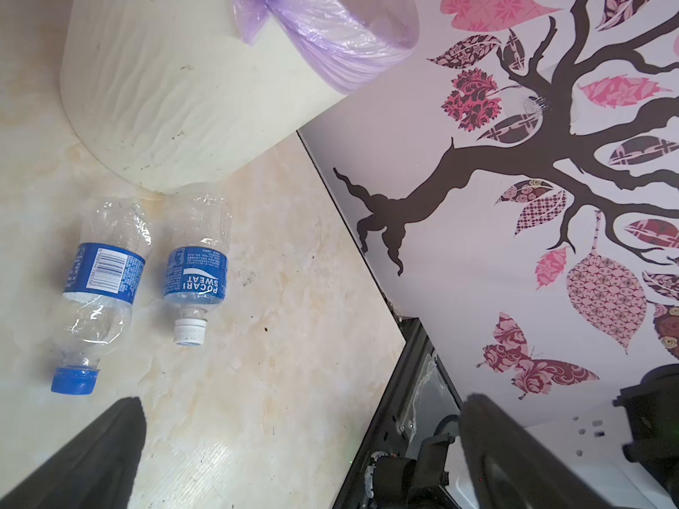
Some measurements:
The fingertips would come level with the blue-labelled bottle seen at <92, 314> after a forward move of 6.6 inches.
The gripper's remaining advance to be level with the barcode seen at <105, 276> is 7.0 inches.
The horizontal offset in the image from the tool tip to the blue-labelled bottle seen at <92, 314> is 7.0 inches to the left.
